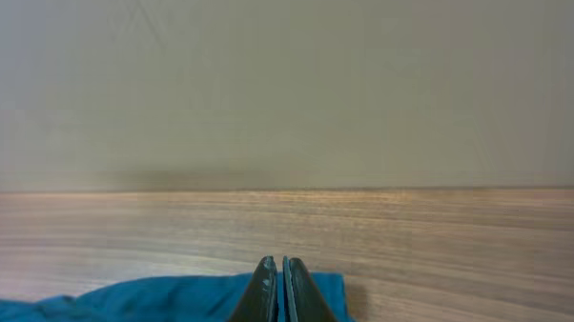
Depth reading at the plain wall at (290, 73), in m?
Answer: 0.260
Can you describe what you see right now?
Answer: I see a piece of blue fabric on a light brown wooden surface with a plain beige-grey wall behind it, and the dark tips of my gripper at the bottom.
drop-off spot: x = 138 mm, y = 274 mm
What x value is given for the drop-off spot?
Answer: The x value for the drop-off spot is 138 mm.
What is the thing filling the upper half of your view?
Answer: A plain beige-grey wall
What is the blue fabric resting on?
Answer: The blue fabric is resting on a wooden surface.
